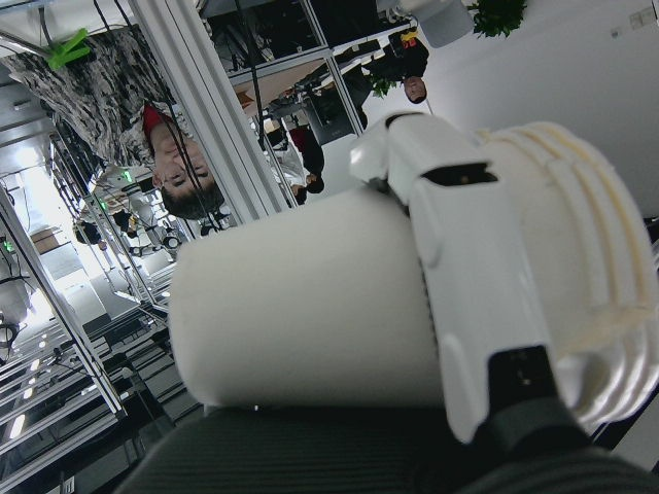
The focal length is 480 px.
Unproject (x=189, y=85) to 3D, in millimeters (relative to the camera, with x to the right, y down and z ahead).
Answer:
(-164, -192, 557)

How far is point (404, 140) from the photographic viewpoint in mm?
104

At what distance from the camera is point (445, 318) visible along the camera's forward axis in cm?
8.5

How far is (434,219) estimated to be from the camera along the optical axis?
0.286 feet

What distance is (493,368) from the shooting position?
77 millimetres

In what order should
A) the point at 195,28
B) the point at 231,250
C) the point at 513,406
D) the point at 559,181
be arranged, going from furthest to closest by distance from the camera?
1. the point at 195,28
2. the point at 231,250
3. the point at 559,181
4. the point at 513,406

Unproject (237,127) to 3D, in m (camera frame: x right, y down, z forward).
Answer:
(-0.113, -0.150, 0.579)

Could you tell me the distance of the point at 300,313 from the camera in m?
0.107

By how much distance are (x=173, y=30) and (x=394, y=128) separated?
0.531 m

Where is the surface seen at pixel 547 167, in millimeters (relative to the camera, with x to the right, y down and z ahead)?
(45, -17, 99)

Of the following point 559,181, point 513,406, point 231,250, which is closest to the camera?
point 513,406

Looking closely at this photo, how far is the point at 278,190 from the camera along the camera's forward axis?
0.605 metres

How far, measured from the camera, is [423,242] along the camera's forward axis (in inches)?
3.55

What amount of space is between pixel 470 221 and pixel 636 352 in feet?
0.152

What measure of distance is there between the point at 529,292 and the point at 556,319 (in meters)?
0.019

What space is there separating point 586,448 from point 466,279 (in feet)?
0.100

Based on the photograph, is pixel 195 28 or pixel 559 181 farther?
pixel 195 28

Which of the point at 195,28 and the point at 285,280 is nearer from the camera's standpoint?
the point at 285,280

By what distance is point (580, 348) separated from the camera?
0.094 m

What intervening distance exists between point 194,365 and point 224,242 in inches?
1.26

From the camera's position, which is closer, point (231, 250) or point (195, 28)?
point (231, 250)

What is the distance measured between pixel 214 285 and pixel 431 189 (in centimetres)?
5.8

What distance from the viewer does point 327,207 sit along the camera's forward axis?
119mm
